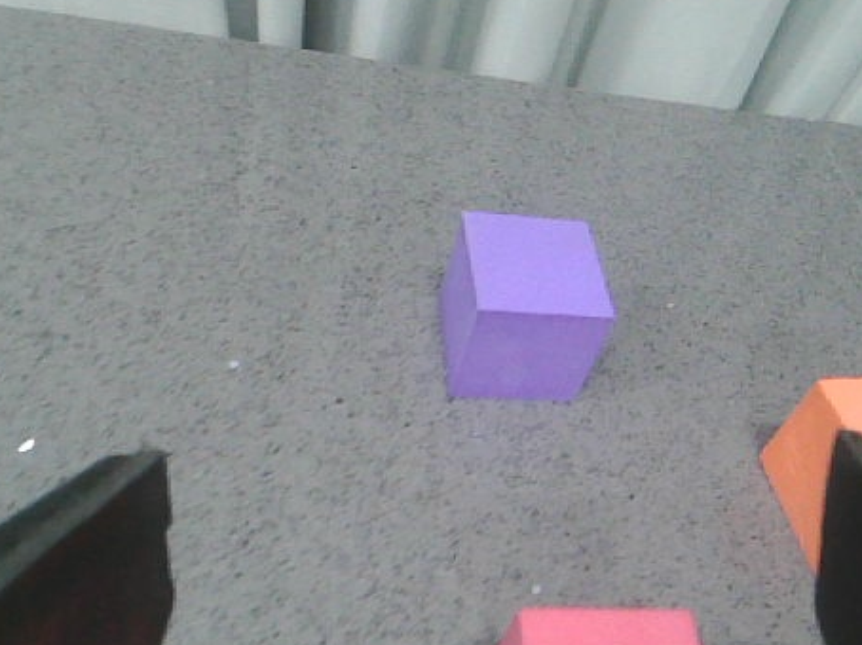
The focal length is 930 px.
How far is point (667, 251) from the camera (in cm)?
52.9
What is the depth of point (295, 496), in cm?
36.9
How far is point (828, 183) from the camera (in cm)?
61.9
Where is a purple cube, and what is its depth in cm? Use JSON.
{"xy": [526, 312], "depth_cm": 38.5}
